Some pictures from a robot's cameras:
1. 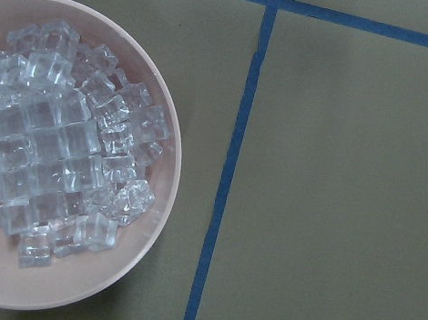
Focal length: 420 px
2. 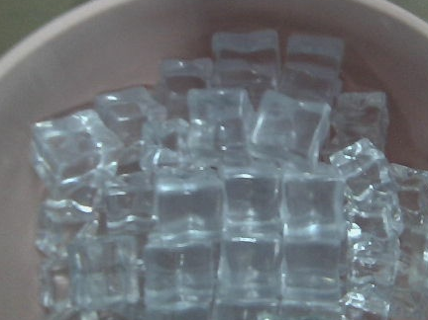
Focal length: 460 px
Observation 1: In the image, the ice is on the left.
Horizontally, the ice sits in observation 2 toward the right.
